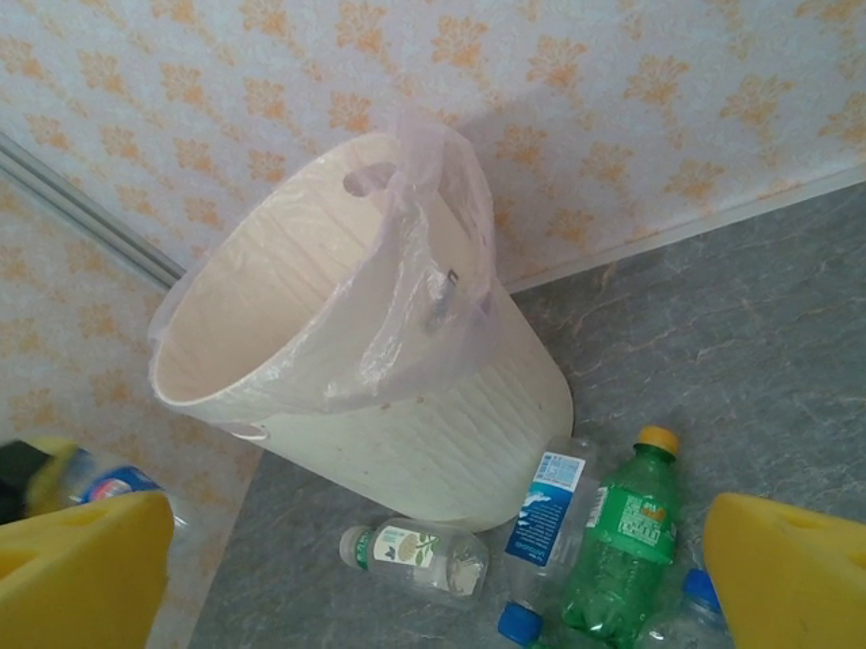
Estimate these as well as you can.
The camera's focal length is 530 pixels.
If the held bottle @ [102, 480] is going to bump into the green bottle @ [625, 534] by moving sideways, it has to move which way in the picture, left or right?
Right.
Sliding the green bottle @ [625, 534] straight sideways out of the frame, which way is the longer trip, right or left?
Left.
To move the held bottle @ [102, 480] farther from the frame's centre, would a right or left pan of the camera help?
Right.
